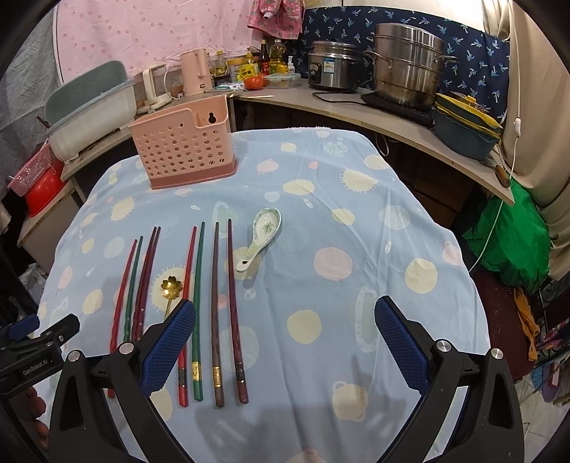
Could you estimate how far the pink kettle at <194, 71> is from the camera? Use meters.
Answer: 0.755 meters
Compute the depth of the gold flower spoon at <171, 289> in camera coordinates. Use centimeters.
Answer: 23.3 centimeters
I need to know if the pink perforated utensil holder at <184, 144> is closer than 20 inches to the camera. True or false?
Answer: true
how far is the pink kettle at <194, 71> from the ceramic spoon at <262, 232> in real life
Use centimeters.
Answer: 99.8 centimeters
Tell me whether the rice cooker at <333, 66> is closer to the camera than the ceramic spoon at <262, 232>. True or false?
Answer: false
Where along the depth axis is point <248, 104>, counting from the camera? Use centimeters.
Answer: 92.8 centimeters
